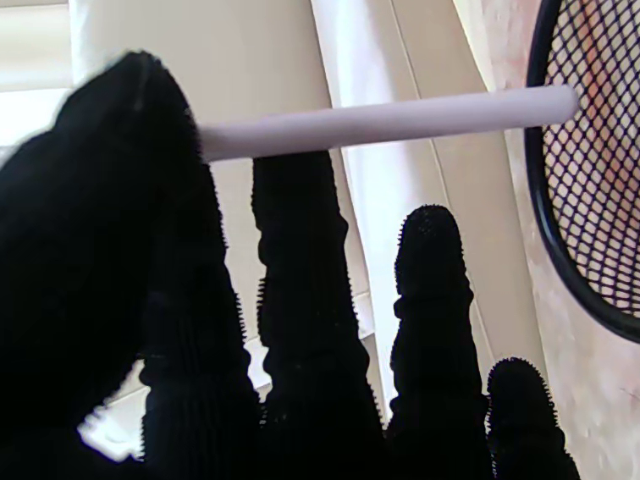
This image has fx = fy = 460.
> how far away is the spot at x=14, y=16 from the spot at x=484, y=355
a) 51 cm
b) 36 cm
a)
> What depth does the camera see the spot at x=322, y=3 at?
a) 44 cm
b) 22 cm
a)
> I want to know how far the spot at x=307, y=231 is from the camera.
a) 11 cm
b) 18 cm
a)
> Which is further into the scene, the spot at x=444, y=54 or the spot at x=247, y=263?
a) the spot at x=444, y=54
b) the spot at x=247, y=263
a)
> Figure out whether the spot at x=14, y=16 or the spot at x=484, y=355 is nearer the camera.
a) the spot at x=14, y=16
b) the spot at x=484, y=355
b)
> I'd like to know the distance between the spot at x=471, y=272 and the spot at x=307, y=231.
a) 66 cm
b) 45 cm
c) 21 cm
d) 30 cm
d)
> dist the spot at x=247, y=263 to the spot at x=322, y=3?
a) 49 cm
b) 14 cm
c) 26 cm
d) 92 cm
c)
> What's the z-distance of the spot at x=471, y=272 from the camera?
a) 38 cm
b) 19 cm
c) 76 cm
a)
